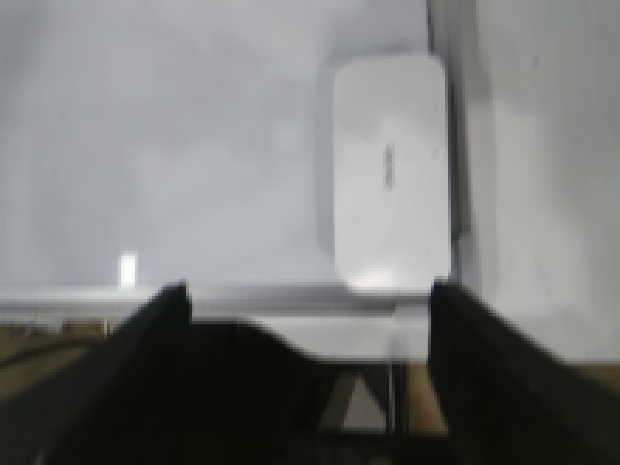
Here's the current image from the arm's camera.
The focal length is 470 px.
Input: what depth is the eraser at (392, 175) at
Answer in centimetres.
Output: 26.1
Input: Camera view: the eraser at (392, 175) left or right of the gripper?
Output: right
